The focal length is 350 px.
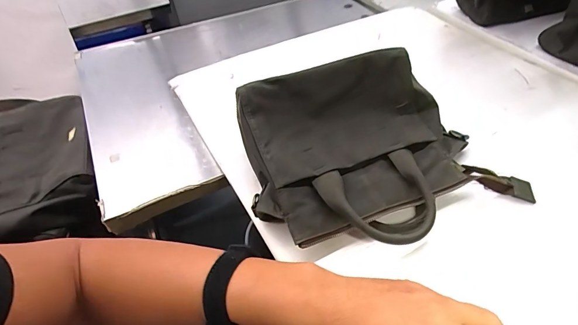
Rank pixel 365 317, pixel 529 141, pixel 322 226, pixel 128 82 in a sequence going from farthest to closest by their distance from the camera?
pixel 128 82 → pixel 529 141 → pixel 322 226 → pixel 365 317

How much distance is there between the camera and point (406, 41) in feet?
2.42

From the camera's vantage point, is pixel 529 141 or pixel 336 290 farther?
pixel 529 141

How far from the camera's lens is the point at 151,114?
1.930 feet

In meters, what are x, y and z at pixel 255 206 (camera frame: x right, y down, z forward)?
(-0.039, 0.051, 0.403)

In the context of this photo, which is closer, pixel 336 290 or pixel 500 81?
pixel 336 290

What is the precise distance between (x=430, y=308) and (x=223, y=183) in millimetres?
338

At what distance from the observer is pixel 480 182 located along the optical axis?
0.44 metres

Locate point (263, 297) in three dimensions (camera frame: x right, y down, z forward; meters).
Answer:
(-0.019, 0.100, 0.254)

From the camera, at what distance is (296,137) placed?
1.419ft

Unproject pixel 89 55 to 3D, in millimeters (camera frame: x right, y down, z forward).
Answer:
(-446, -239, 770)

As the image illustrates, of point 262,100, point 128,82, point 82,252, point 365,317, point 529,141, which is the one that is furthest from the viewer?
point 128,82

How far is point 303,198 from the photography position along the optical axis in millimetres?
389

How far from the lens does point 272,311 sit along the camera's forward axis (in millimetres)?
251

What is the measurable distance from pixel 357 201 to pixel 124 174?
460mm

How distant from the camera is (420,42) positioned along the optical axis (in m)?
0.74

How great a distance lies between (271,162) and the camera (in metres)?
0.40

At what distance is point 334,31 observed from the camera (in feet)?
2.54

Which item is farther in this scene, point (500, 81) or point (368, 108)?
point (500, 81)

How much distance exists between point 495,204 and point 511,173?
6.2cm

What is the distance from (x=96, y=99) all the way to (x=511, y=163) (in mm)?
835

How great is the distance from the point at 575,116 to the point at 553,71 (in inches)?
5.18

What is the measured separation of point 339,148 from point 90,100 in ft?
2.18
